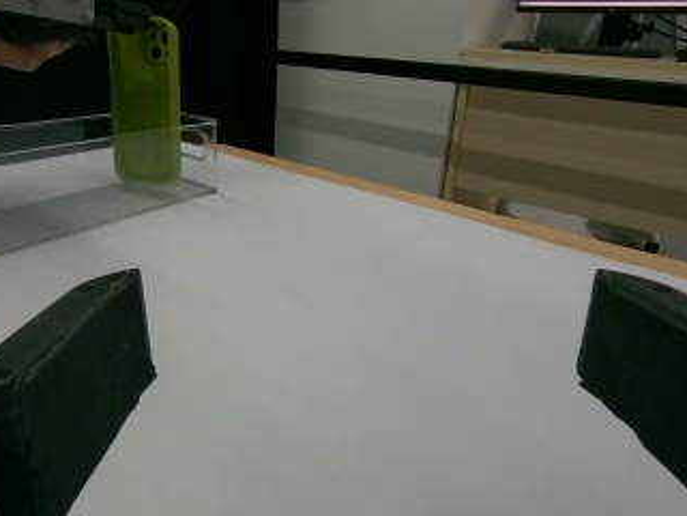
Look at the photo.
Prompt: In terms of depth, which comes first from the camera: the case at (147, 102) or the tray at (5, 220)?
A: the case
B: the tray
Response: B

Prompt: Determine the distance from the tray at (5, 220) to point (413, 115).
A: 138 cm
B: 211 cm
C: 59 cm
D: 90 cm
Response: A

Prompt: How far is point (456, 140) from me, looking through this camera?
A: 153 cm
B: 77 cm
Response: A

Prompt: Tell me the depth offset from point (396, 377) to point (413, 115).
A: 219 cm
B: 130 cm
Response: B

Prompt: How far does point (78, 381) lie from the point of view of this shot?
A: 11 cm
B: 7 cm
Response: B

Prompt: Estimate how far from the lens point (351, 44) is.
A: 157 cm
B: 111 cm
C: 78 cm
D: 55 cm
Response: A

